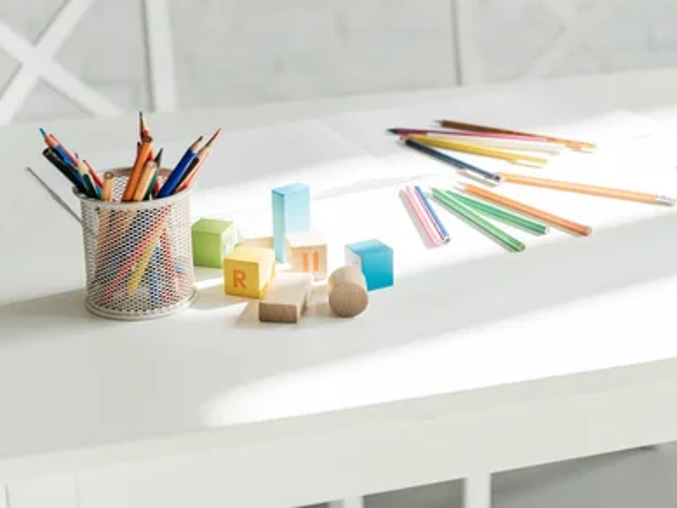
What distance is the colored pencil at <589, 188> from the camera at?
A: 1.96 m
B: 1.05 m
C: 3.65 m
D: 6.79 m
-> A: 1.96 m
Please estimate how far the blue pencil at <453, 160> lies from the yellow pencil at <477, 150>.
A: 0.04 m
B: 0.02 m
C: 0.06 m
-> A: 0.04 m
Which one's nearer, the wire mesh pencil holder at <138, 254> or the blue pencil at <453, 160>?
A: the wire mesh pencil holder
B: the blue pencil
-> A: the wire mesh pencil holder
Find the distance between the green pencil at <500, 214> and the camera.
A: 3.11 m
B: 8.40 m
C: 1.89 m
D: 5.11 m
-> C: 1.89 m
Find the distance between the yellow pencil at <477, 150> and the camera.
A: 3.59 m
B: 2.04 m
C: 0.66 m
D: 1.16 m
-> B: 2.04 m
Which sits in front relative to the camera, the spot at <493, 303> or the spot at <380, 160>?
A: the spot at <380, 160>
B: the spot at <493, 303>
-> B: the spot at <493, 303>
